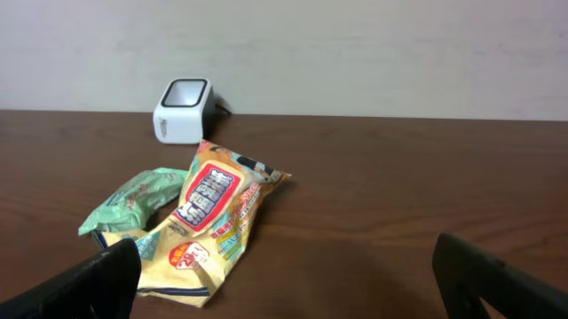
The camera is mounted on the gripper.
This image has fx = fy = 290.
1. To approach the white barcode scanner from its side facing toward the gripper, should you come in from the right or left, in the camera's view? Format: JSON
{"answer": "right"}
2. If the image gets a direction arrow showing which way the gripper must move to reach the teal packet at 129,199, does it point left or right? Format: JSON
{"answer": "left"}
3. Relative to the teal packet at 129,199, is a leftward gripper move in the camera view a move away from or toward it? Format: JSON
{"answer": "toward"}
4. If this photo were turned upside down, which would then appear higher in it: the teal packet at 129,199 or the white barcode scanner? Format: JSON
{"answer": "the teal packet"}
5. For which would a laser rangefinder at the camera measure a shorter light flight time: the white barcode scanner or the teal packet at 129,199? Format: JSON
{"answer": "the teal packet"}
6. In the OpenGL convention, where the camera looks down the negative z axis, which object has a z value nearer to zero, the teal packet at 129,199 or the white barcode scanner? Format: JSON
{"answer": "the teal packet"}
